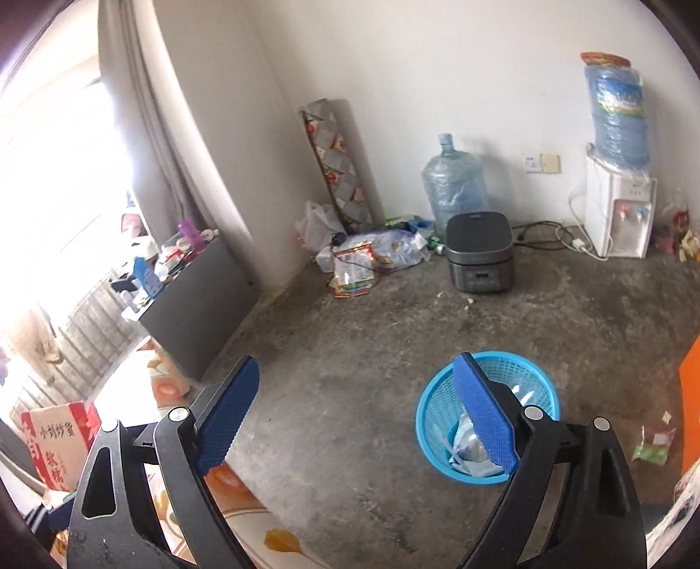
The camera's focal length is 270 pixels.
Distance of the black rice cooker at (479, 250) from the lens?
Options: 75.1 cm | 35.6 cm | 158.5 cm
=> 75.1 cm
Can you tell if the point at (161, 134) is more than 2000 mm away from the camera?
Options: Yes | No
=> No
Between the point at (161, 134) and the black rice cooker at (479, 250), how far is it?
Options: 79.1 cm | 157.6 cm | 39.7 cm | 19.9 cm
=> 157.6 cm
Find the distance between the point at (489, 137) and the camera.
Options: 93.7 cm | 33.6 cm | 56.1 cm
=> 93.7 cm
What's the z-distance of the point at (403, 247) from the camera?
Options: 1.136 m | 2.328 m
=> 1.136 m
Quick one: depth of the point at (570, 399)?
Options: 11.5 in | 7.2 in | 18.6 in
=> 18.6 in
